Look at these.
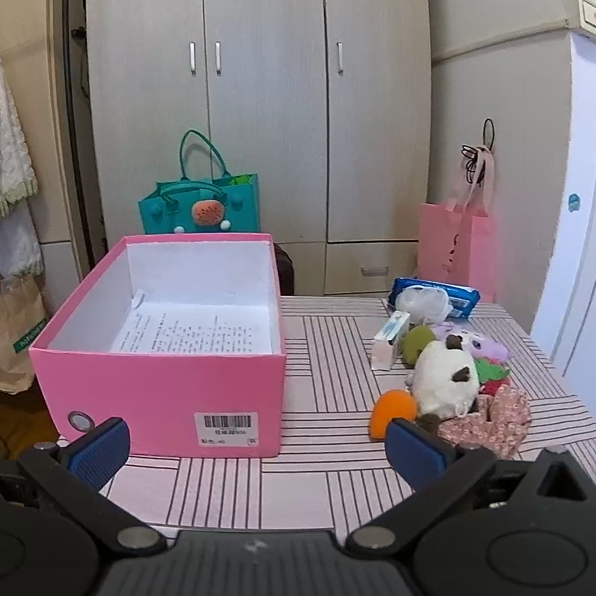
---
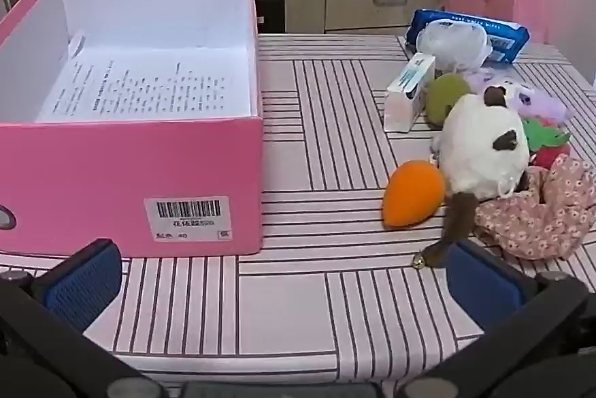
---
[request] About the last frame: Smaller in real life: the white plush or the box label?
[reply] the box label
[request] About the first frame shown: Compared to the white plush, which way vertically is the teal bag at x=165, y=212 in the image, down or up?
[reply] up
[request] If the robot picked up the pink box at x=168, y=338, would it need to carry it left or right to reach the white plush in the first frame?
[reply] right
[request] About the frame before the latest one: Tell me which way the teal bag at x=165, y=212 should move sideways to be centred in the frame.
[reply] right
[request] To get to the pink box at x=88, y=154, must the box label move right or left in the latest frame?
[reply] left
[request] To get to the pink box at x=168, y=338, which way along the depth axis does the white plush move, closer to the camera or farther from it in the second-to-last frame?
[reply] farther
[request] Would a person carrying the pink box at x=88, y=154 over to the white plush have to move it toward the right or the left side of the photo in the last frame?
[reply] right
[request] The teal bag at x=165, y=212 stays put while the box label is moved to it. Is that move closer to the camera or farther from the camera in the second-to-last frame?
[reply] farther
